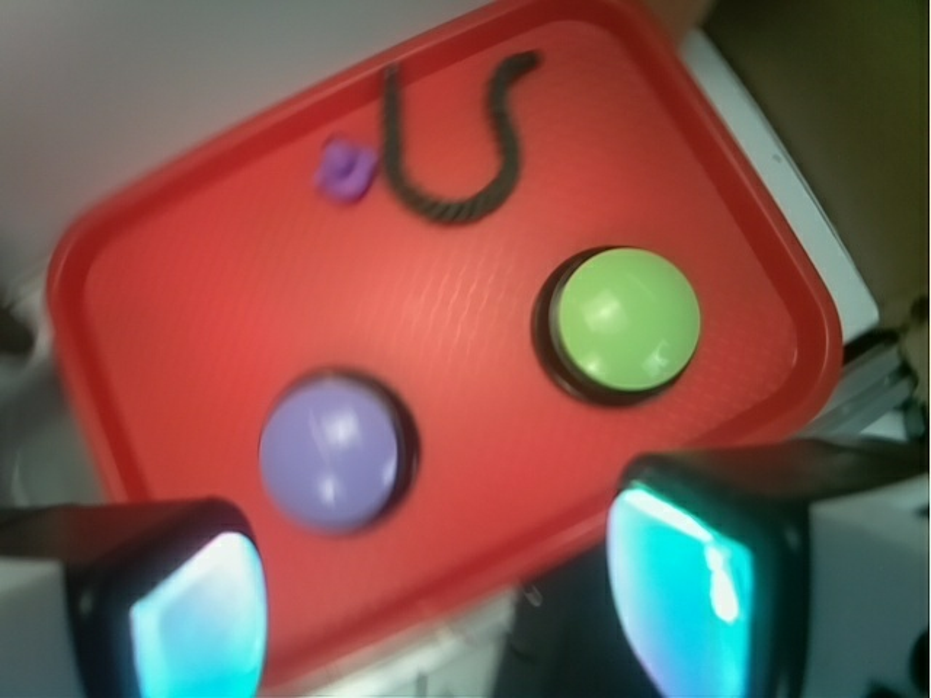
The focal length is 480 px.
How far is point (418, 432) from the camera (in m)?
0.268
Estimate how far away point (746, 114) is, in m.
0.288
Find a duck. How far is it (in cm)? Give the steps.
Location: (346, 170)
Opposite edges: (334, 200), (356, 144)
Size in pixels = √((356 - 334)² + (200 - 144)²) = 60 px
True size ≈ 3.5 cm
Depth = focal length × true size / size in pixels = 480 × 3.5 / 60 = 28.0 cm
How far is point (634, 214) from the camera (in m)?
0.279
